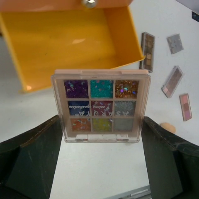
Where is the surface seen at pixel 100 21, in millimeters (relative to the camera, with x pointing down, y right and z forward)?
(-167, 2, 347)

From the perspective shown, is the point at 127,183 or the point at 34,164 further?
the point at 127,183

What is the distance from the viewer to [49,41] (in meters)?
0.30

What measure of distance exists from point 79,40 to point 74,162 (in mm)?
293

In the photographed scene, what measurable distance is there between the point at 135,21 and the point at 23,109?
43.1 cm

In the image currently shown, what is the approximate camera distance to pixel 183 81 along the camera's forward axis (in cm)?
64.5

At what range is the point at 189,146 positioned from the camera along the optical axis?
75mm

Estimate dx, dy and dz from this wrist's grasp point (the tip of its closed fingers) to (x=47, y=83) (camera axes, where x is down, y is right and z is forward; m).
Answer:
(-0.047, -0.096, 0.147)

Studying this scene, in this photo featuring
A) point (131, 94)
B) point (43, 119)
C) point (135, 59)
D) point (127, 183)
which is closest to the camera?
point (131, 94)

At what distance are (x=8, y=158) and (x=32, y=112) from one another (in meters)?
0.32

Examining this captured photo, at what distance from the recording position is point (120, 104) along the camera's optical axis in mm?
129

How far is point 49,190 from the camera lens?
115 mm

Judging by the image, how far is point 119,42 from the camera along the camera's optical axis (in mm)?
345

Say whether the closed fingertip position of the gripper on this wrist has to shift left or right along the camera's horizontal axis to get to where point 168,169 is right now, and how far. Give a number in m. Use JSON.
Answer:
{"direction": "right", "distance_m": 0.032}

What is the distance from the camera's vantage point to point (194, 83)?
2.243 ft

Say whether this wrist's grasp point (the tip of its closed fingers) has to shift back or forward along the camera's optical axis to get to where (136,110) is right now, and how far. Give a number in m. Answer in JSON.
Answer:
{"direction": "back", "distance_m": 0.018}

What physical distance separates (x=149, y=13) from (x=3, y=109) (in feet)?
1.77

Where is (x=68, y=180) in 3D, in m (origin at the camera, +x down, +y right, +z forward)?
(0.201, -0.077, 0.406)

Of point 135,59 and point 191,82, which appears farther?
point 191,82

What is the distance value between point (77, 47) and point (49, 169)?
26.3cm

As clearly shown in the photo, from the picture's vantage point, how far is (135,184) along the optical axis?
1.668 feet

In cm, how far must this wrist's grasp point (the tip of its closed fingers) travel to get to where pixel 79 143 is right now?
29.6

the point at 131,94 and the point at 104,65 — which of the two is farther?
the point at 104,65

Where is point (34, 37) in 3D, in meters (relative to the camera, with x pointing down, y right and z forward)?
(-0.107, -0.113, 0.287)

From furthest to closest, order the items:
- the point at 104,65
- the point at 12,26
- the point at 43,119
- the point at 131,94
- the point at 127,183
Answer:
the point at 127,183 → the point at 43,119 → the point at 104,65 → the point at 12,26 → the point at 131,94

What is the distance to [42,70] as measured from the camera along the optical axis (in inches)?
11.67
